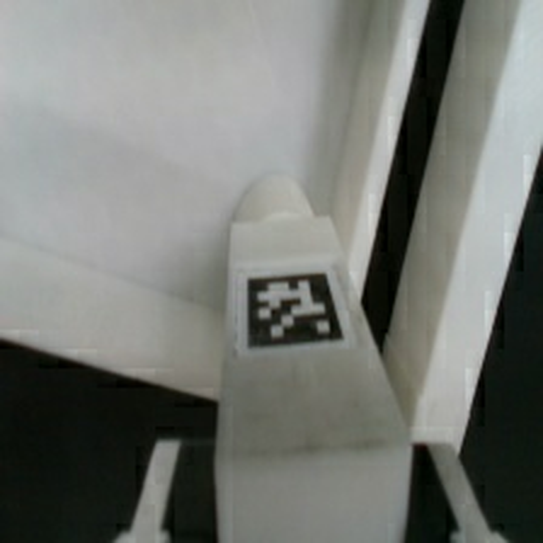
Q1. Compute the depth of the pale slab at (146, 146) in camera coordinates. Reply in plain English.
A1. The estimated depth of the pale slab at (146, 146) from the camera is 5.4in.

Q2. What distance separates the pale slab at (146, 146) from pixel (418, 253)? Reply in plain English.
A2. In the real scene, the pale slab at (146, 146) and pixel (418, 253) are separated by 4.2in, point to point.

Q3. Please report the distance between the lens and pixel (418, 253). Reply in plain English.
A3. The estimated depth of pixel (418, 253) from the camera is 6.1in.

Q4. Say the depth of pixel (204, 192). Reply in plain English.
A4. From the viewpoint of this photo, pixel (204, 192) is 5.6in away.

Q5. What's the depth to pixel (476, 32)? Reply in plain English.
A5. The picture puts pixel (476, 32) at a depth of 5.4in.

